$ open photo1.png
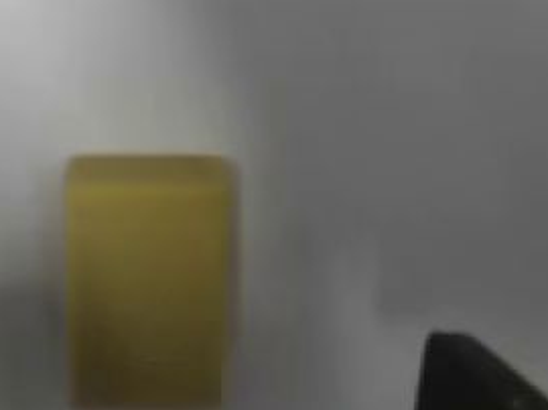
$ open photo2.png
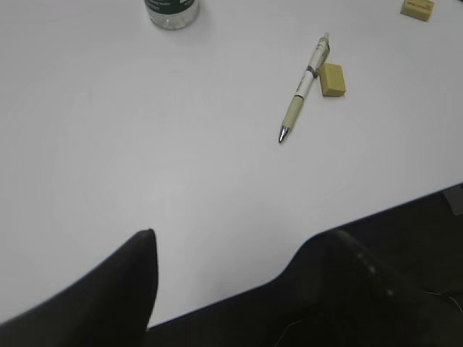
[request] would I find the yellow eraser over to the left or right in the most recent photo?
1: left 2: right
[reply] 2
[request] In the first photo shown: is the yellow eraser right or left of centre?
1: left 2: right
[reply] 1
